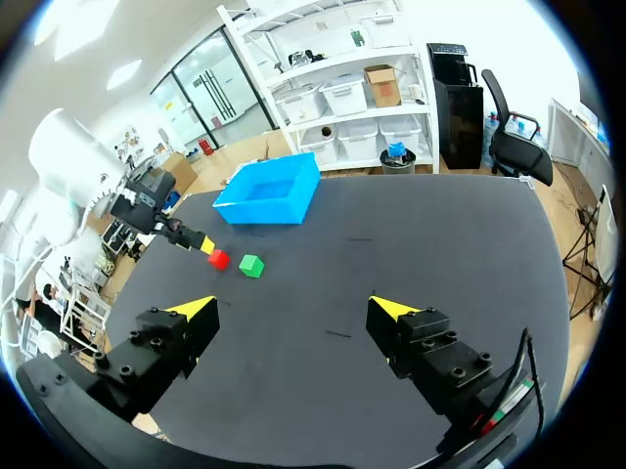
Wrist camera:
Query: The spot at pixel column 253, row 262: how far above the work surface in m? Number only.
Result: 0.027
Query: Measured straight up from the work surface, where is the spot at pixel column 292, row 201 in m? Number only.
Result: 0.056
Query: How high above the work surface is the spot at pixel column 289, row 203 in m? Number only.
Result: 0.056
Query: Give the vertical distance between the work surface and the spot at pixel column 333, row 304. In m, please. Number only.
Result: 0.000
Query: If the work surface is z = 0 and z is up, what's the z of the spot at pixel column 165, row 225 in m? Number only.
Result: 0.172
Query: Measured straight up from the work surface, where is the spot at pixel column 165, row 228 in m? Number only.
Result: 0.170
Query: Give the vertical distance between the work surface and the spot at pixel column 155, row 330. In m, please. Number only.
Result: 0.232
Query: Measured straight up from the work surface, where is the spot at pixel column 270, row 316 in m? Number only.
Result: 0.000
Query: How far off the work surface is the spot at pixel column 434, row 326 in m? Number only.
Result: 0.190
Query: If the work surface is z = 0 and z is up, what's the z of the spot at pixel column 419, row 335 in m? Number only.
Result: 0.191
